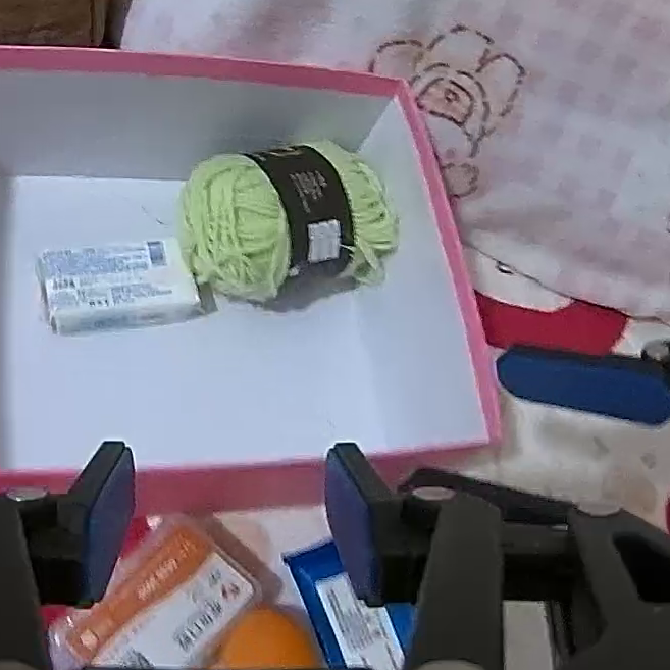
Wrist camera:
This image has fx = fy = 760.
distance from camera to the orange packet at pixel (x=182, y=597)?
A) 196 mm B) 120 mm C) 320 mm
C)

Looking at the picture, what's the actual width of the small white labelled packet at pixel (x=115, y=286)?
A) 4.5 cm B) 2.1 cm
A)

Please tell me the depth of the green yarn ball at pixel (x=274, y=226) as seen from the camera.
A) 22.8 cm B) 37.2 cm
B)

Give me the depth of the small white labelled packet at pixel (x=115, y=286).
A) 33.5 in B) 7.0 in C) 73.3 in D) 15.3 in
D)

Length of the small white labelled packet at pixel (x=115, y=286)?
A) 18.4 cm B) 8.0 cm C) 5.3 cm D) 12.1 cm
B)

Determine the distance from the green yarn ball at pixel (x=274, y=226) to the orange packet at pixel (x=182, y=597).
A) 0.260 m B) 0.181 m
B)

